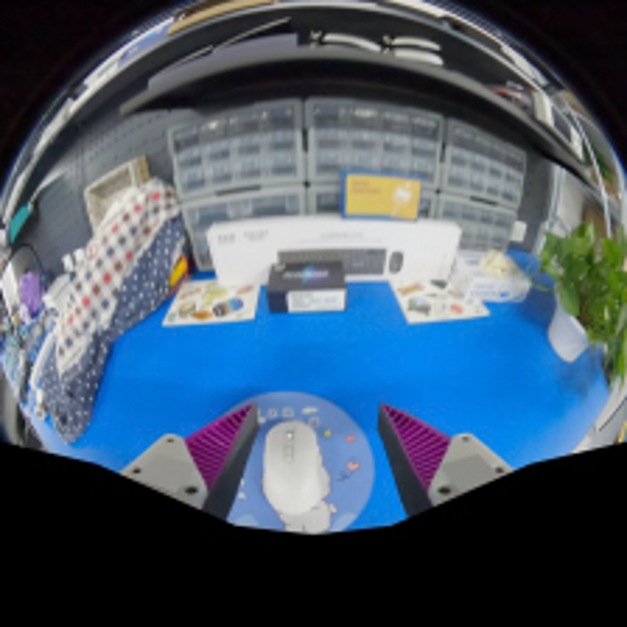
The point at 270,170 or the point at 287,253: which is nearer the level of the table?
The point at 287,253.
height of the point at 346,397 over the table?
Approx. 0.0 cm.
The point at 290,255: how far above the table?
Approx. 6.9 cm.
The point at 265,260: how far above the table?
Approx. 6.1 cm.
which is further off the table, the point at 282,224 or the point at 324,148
The point at 324,148.
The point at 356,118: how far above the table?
Approx. 33.9 cm.
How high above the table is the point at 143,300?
Approx. 4.6 cm.
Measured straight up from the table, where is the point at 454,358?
Approx. 0.0 cm.
